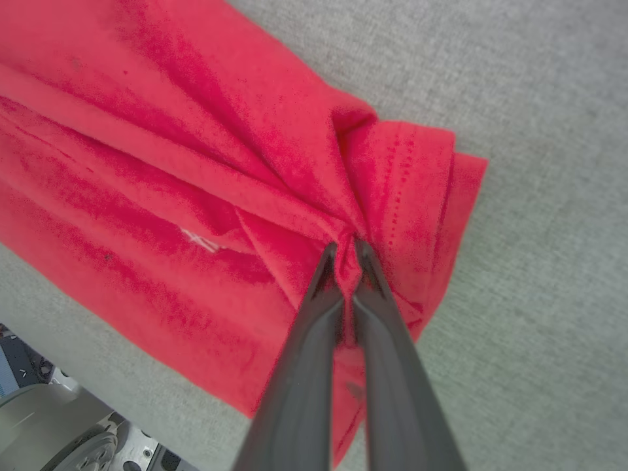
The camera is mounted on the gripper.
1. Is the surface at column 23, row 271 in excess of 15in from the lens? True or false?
false
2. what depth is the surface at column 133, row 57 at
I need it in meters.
It's about 0.124m away.
